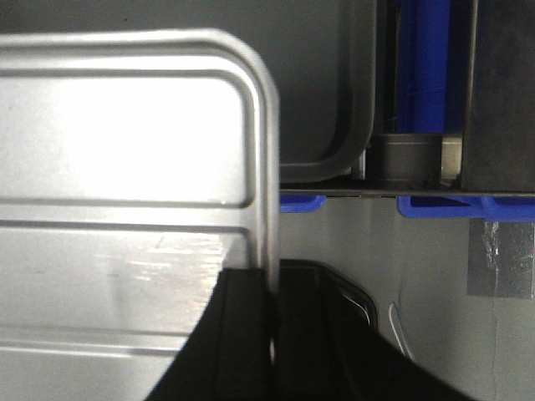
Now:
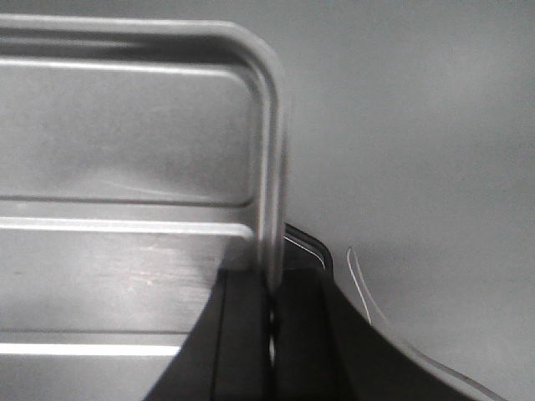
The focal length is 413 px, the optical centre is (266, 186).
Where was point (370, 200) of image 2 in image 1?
[434, 260]
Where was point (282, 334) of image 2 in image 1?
on the gripper
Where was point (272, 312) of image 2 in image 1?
on the gripper
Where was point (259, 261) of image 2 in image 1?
moved
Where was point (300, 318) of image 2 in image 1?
on the gripper
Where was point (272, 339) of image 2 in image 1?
on the gripper
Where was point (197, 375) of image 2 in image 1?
on the gripper
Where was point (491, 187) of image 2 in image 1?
out of view
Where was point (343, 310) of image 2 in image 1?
on the gripper
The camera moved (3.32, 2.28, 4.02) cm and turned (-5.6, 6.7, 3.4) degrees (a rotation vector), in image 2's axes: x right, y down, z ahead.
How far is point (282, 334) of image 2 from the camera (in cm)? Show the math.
Same point in image 1: it moves with the camera, so can't triangulate
Depth by eye ≈ 8.8 cm
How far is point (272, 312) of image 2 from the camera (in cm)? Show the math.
Same point in image 1: it moves with the camera, so can't triangulate
Depth by eye ≈ 9.9 cm
